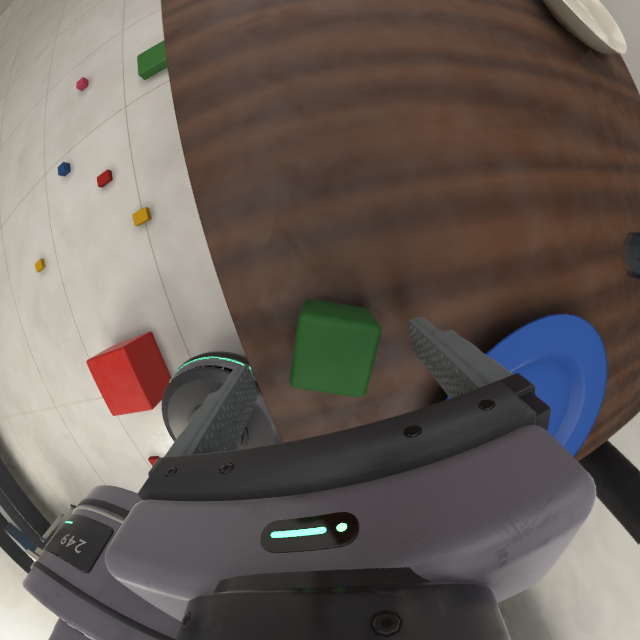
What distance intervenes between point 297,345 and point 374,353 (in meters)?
0.046

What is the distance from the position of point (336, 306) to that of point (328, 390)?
57 mm

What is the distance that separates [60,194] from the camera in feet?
2.687

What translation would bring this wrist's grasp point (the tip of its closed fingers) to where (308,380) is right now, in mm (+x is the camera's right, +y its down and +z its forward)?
(-14, 11, -14)

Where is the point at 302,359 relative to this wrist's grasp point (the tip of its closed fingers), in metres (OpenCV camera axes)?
(-0.018, -0.002, -0.018)

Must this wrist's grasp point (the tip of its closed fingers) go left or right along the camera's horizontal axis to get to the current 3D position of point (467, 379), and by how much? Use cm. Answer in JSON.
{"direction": "right", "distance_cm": 4.9}

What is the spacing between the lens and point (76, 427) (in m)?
1.147

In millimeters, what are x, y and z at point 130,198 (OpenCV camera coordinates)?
(-735, -471, 843)

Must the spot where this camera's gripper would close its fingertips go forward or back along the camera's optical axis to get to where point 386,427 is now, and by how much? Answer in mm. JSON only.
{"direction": "back", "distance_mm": 116}

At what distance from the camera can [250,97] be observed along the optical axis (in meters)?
0.166

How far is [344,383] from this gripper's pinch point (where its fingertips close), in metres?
0.021

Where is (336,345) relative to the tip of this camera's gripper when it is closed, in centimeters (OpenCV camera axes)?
(0.3, -1.1, -2.0)

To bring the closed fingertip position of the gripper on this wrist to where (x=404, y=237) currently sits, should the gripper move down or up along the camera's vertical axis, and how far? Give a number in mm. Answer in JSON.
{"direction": "up", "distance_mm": 87}

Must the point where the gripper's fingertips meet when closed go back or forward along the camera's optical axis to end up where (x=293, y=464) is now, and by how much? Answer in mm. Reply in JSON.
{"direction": "back", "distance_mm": 121}

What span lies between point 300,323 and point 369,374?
53 millimetres

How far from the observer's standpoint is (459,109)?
0.164 meters

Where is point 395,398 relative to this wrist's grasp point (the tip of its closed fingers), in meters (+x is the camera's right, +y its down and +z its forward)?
(0.058, 0.041, 0.044)

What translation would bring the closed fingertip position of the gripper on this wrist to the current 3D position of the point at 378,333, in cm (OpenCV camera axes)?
(2.7, -1.8, -2.2)

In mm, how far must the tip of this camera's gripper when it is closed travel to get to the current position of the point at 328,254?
75

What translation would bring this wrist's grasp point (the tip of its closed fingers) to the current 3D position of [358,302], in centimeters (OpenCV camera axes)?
(2.2, -3.9, 2.4)
